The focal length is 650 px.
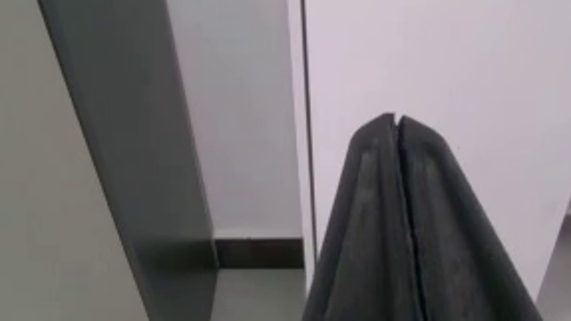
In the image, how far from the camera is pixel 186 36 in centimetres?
88.7

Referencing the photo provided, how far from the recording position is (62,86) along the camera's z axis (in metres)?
0.576

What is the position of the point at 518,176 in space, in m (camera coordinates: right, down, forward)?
(0.222, 0.015, 0.619)

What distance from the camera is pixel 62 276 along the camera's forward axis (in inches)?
29.99

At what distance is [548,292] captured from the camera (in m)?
0.920

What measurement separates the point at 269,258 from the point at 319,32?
0.716 meters

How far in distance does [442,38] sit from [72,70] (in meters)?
0.303

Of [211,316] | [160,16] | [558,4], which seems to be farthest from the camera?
[211,316]

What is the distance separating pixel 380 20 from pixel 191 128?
510 mm

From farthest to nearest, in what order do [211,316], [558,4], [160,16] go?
[211,316]
[160,16]
[558,4]

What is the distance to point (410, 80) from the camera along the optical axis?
1.794 feet

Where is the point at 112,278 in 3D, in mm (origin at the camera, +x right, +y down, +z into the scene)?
(-192, 131, 758)

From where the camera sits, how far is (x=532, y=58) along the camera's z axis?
527mm

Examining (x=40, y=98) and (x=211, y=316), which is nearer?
(x=40, y=98)

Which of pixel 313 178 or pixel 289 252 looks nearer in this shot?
pixel 313 178

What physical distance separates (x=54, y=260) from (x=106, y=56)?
246 millimetres

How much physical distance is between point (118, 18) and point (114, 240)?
0.227 metres

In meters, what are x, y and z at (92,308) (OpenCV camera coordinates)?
(-0.227, 0.174, 0.804)

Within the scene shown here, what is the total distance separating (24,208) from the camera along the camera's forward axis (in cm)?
68.9

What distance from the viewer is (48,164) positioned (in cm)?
64.1

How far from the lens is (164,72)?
0.824 m

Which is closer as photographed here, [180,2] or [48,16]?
[48,16]

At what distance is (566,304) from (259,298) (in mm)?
499
